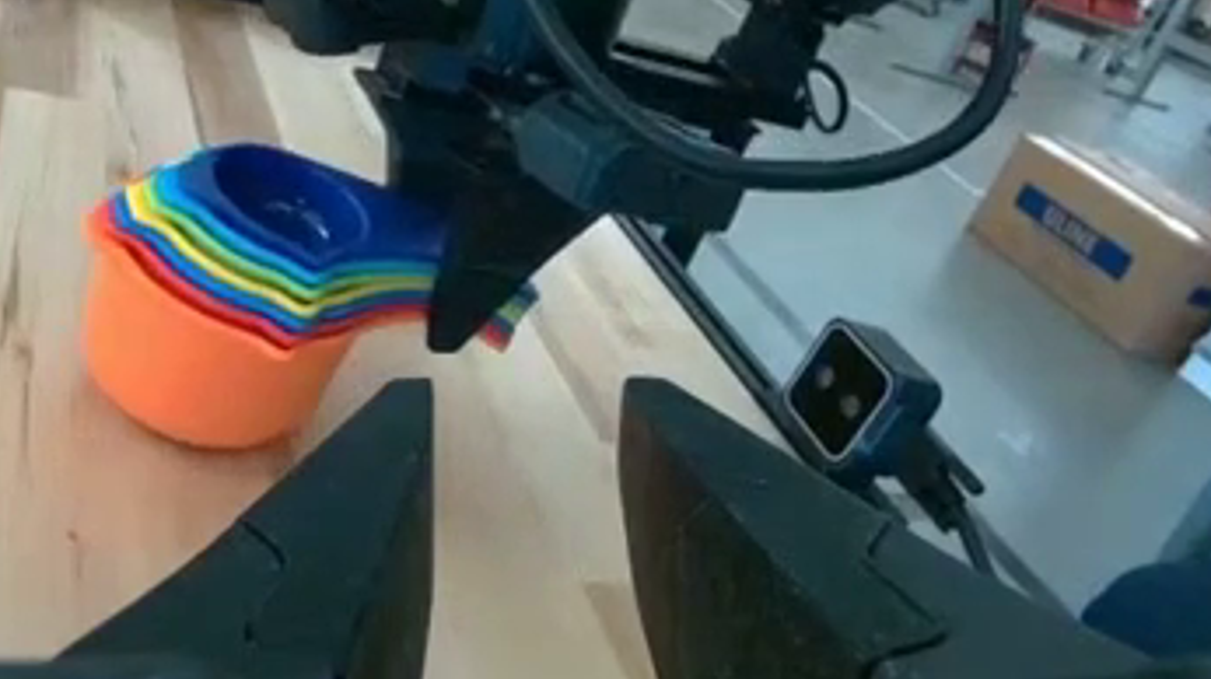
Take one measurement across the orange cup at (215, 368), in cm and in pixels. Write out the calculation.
Real span ≈ 7.3 cm
Endpoints: (86, 315), (313, 408)
Span in pixels = √((313 − 86)² + (408 − 315)²) = 245 px
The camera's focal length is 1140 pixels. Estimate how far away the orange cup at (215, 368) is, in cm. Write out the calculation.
Depth = focal length × real span ÷ span in pixels = 1140 × 7.3 ÷ 245 = 34.0 cm
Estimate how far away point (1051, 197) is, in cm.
356.9
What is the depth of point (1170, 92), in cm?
446.2
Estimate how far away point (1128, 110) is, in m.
4.515
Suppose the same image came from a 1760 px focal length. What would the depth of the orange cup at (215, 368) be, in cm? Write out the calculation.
Depth = focal length × real span ÷ span in pixels = 1760 × 7.3 ÷ 245 = 52.4 cm
